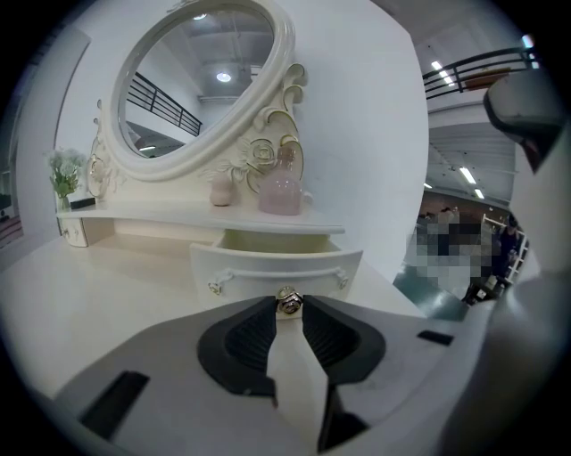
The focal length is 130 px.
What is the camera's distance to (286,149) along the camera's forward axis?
0.19 meters

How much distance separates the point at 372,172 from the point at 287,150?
31.0 centimetres

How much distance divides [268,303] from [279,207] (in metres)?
0.14

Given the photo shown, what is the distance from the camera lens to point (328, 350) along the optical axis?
0.213ft

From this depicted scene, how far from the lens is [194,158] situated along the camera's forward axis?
8.40 inches

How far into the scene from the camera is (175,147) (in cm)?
22.4

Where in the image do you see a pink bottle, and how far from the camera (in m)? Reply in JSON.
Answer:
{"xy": [283, 187], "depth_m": 0.200}

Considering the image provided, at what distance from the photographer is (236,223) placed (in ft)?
0.49

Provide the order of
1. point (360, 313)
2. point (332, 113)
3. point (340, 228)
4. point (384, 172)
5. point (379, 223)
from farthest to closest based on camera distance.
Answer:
point (379, 223), point (384, 172), point (332, 113), point (340, 228), point (360, 313)

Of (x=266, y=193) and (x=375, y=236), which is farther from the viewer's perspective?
(x=375, y=236)

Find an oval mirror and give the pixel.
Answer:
(201,80)

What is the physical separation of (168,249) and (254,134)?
282 millimetres

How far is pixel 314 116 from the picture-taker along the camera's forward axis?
27.9cm

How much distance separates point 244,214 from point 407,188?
56.9 centimetres

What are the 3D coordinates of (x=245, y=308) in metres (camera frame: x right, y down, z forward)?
(-0.027, 0.053, 0.079)

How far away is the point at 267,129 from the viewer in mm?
226

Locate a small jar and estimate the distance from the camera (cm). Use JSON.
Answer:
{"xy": [220, 189], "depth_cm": 20.7}

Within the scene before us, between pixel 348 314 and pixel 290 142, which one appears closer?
pixel 348 314

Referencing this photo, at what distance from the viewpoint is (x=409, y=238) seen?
1.566 ft

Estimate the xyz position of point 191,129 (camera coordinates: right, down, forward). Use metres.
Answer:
(-0.214, -0.222, 0.220)
